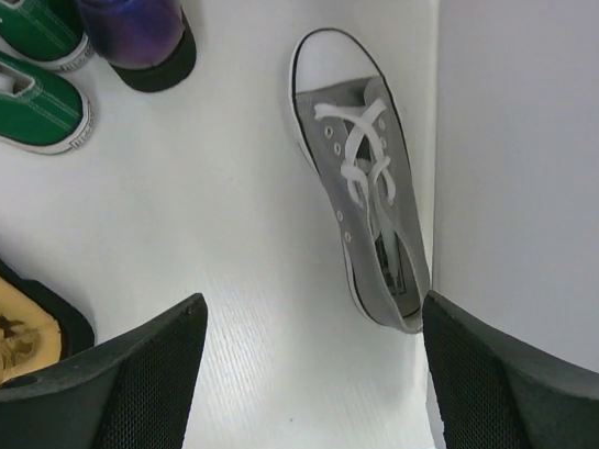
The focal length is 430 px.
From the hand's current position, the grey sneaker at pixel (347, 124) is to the right.
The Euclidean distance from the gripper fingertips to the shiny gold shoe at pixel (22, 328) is 26.0 centimeters.
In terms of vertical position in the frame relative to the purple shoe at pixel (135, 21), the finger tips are further down.
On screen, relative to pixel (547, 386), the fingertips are higher.
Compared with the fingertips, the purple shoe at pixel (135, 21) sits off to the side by 12.2 centimeters to the left.
